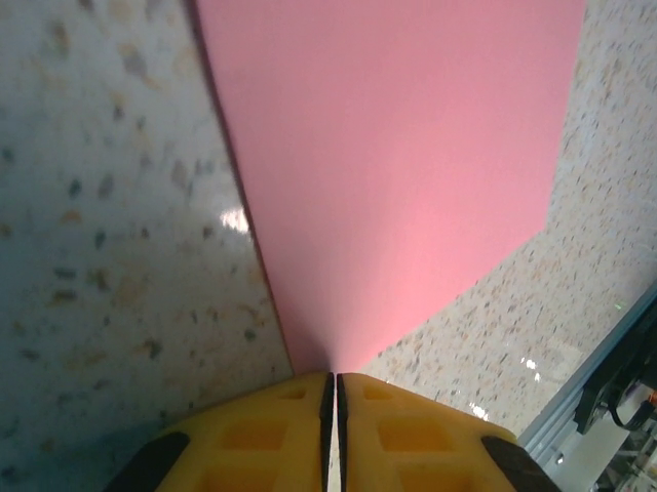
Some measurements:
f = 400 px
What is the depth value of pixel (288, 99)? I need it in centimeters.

6.0 cm.

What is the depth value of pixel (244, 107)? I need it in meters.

0.056 m.

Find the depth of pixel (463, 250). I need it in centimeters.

10.9 cm.

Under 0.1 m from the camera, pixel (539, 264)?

No.

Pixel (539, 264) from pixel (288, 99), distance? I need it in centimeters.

12.6 cm.

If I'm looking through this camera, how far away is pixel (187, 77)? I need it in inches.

2.0 in.

